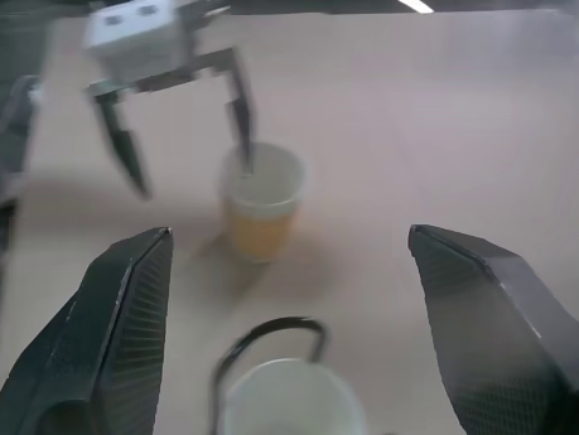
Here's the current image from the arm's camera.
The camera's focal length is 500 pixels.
How long would a straight line from the surface at (136, 85) to the surface at (270, 177) be? Answer: about 14.6 cm
Estimate the distance from the camera to the surface at (136, 85). Answer: about 29.0 cm
Which is at a greater distance from the camera, the surface at (4, 394) or the surface at (270, 177)? Answer: the surface at (270, 177)
